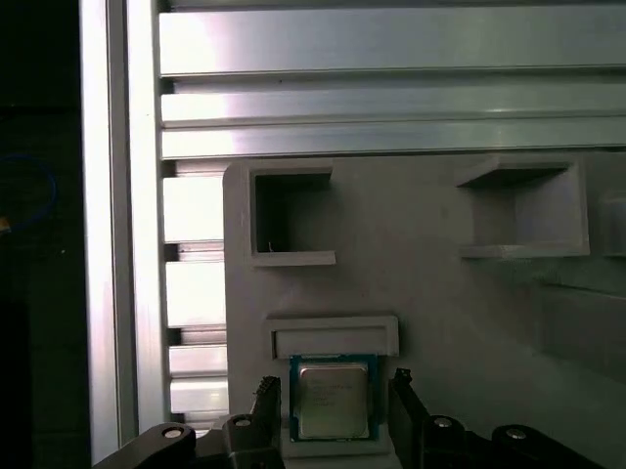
[request] The spot at pixel [438, 26] vs the cpu at [333, 400]: is the first one farther from the camera? Return a boolean.
[reply] true
[request] Taking 20 in as the threshold, is the spot at pixel [342, 170] beyond it from the camera? Return a boolean.
[reply] false
[request] Please tell me whether the spot at pixel [591, 379] or the spot at pixel [605, 351] is farther from the camera.
[reply] the spot at pixel [591, 379]
[request] Measure the spot at pixel [76, 98] to the cpu at [333, 400], straight line.
[reply] 46.4 in
[request] Is the camera closer to the spot at pixel [172, 175] than to the spot at pixel [76, 98]? Return a boolean.
[reply] true
